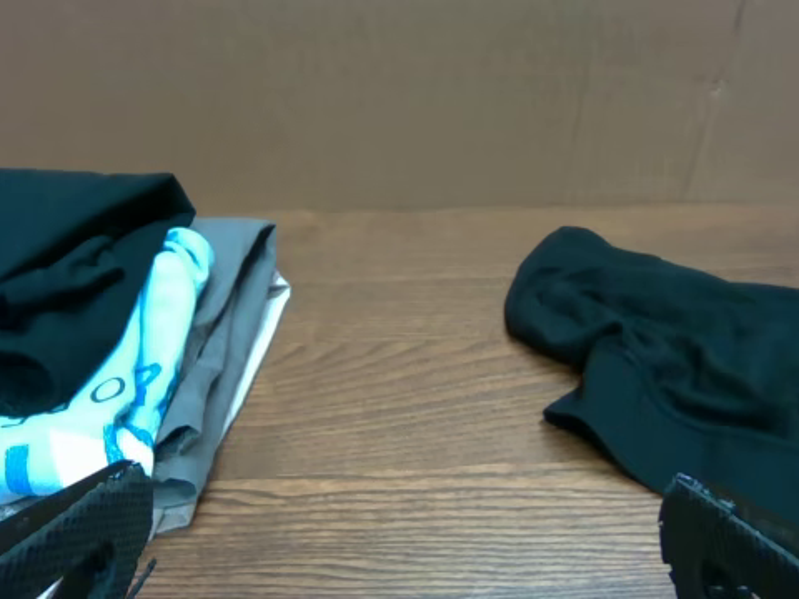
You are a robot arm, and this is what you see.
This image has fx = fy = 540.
[request] Can you see if the black fabric @ (19, 248) is left of the fingertips? True or false?
[reply] True.
[request] From the tips of the fingers, how far forward along the approach axis is the black fabric @ (19, 248)?
[reply] Approx. 183 mm.
